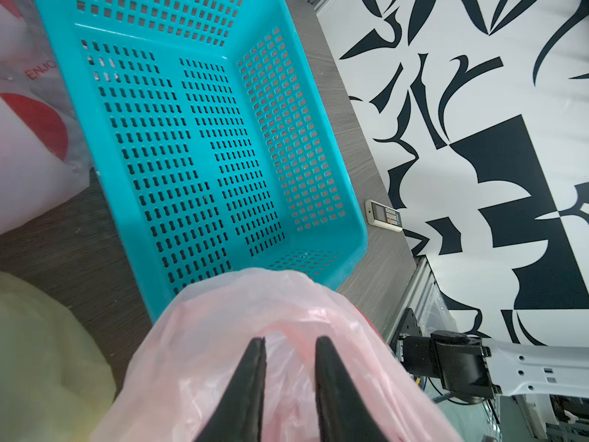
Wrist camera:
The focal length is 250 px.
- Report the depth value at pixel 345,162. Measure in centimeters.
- 55.9 cm
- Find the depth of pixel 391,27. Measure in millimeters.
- 604 mm
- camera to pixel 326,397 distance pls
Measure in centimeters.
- 7.0 cm
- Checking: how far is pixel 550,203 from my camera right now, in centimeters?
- 54.9 cm
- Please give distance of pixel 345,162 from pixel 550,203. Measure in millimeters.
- 439 mm
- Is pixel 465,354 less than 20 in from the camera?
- yes
